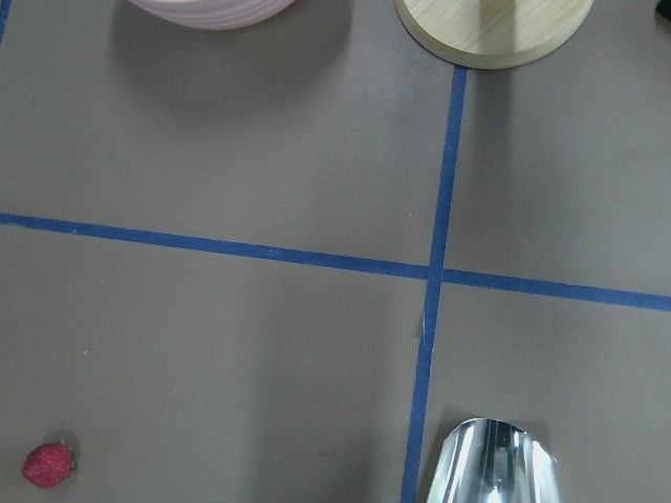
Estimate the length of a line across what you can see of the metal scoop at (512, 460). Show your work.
Actual size ≈ 7.6 cm
Opposite edges: (438, 460), (557, 460)
Apparent size = 557 − 438 = 119 px
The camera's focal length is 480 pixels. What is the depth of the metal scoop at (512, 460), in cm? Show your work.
Depth = focal length × actual size / apparent size = 480 × 7.6 / 119 = 30.7 cm
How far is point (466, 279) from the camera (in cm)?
34.8
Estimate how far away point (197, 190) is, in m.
0.38
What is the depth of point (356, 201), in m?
0.36
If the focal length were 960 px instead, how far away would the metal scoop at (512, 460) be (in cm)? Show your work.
Depth = focal length × actual size / apparent size = 960 × 7.6 / 119 = 61.3 cm
